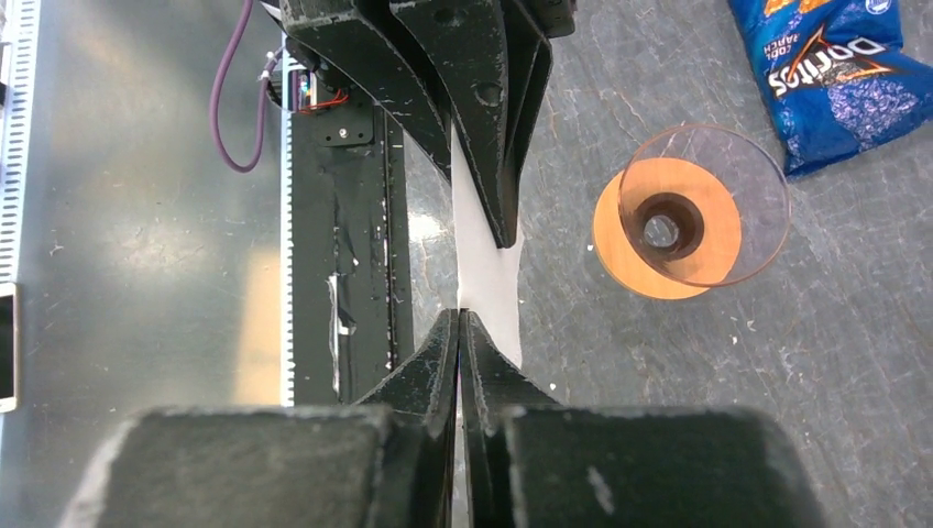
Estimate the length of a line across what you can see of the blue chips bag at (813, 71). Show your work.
True span ~ 15.6 cm
Edges: (760, 89), (902, 42)
Apparent span = sqrt((902 - 760)**2 + (89 - 42)**2) = 150 px
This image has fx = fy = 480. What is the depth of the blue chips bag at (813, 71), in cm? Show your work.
Distance from the camera = focal length * true span / apparent span = 480 * 15.6 / 150 = 49.9 cm
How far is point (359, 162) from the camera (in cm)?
57.4
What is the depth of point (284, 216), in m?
0.571
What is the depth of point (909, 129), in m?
0.490
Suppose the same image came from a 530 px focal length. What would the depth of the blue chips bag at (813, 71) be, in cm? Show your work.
Distance from the camera = focal length * true span / apparent span = 530 * 15.6 / 150 = 55.1 cm
